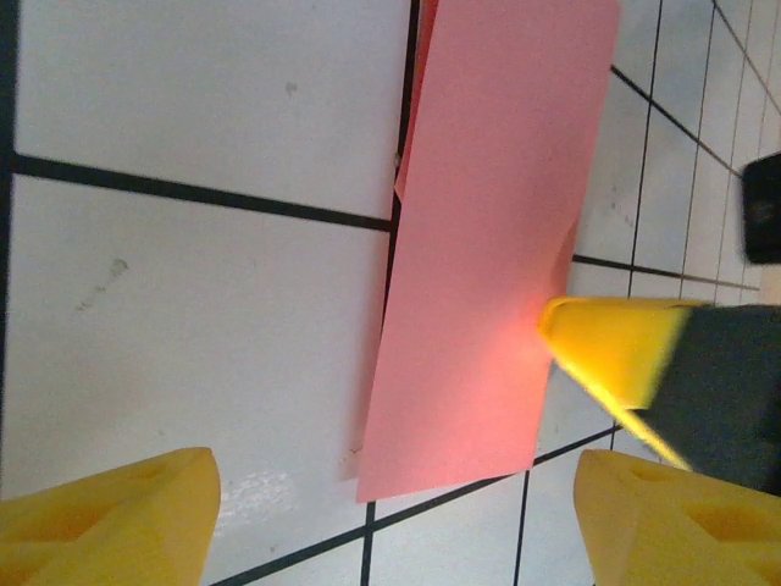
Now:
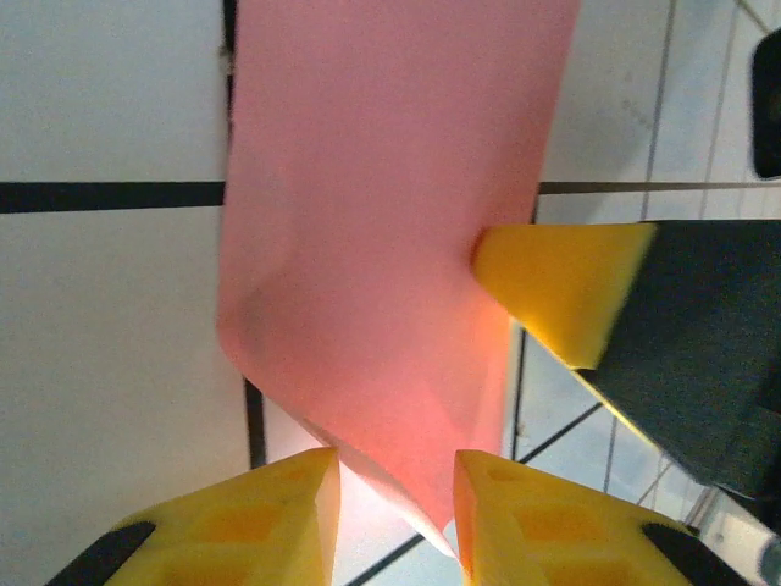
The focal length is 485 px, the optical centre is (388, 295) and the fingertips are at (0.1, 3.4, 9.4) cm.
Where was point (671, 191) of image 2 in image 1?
[652, 275]
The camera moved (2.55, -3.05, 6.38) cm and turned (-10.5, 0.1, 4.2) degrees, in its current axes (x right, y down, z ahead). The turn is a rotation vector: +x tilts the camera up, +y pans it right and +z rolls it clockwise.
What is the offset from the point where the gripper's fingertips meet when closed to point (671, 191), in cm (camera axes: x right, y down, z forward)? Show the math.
Match in image 1: (652, 275)
Lens distortion: small
With the camera's turn undone = (652, 275) rotated by (10.5, -0.1, -4.2) degrees = (653, 164)
Parallax in y = 164 − 191 = -27 px
Pixels from centre = 164 − 295 = -131 px
Depth = (focal length × move down − pixels from centre × move ahead) ÷ parallax = (485 × (-3.05) − (-131) × 6.38) ÷ (-27) = (-1479.25 − (-835.78)) ÷ (-27) = -643.47 ÷ (-27) = 23.8 cm
Right of the camera ≈ 14.1 cm
Down from the camera ≈ -5.2 cm
From the fingertips = (right, down, depth) − fingertips = (14.1, -5.2, 23.8) − (0.1, 3.4, 9.4) = (14.0, -8.6, 14.4) cm
Between the fingers? no
